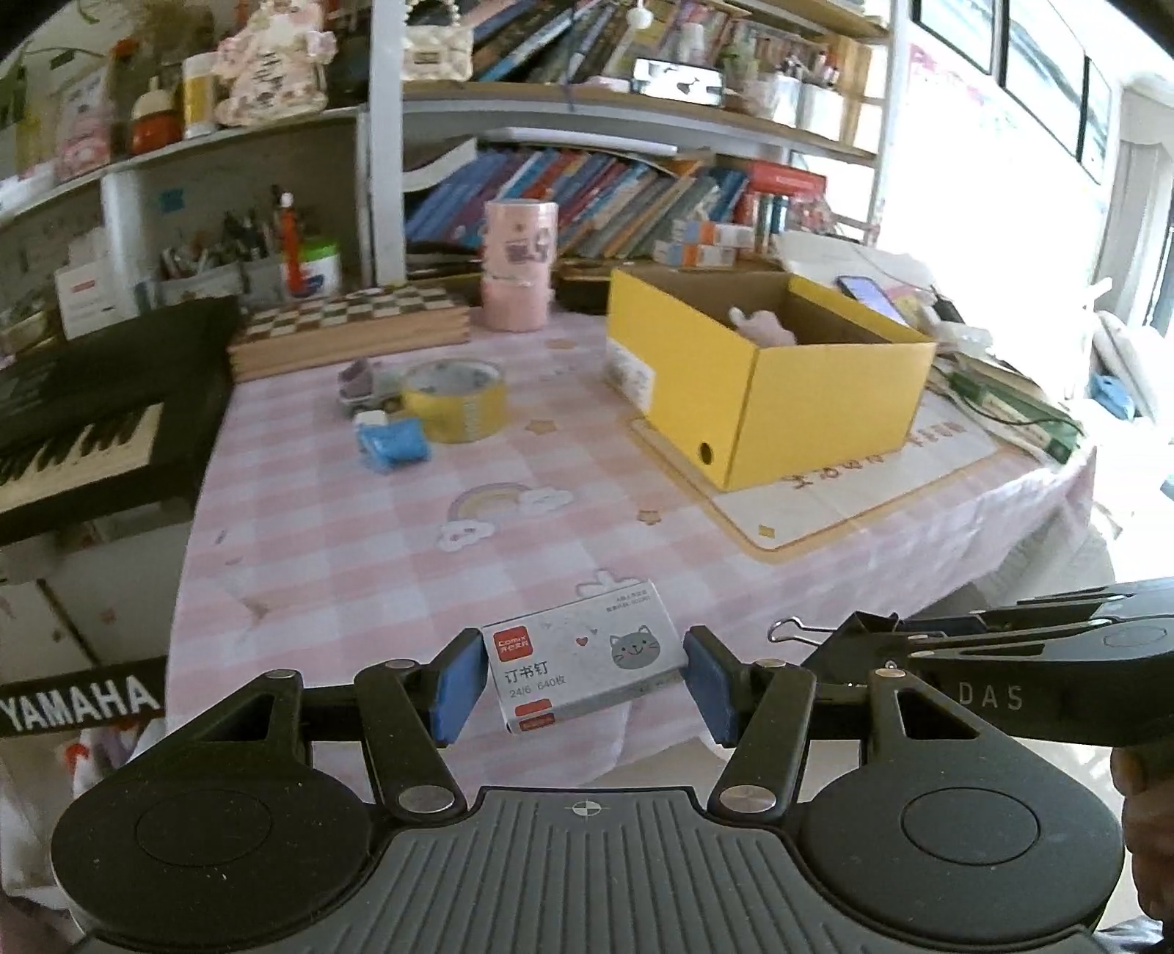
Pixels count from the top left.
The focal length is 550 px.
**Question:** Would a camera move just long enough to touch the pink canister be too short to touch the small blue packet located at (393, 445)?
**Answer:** no

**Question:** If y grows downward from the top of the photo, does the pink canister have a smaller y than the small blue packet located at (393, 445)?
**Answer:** yes

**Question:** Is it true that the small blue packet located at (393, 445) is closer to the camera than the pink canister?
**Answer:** yes

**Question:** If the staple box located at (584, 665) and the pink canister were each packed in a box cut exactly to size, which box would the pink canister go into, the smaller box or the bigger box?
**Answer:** the bigger box

